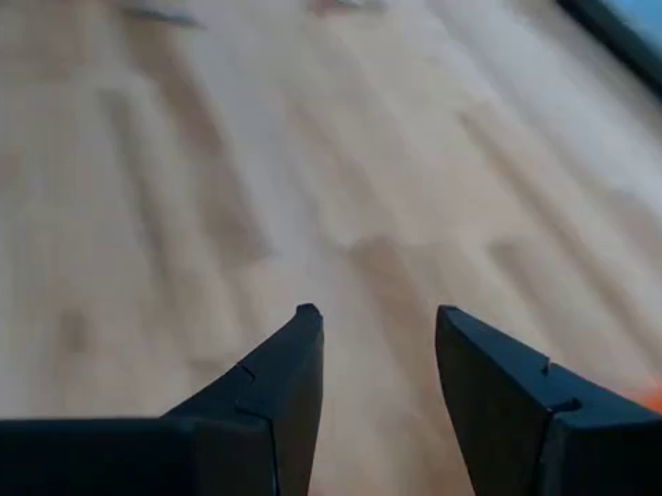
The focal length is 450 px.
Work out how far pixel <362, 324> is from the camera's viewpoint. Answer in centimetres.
29.7 cm
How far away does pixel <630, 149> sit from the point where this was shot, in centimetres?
32.6 cm
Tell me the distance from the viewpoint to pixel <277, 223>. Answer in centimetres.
33.6 cm
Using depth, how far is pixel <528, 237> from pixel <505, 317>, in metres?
0.062 m
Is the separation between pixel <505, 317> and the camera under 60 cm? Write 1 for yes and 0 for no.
1
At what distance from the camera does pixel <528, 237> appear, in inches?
12.1 in
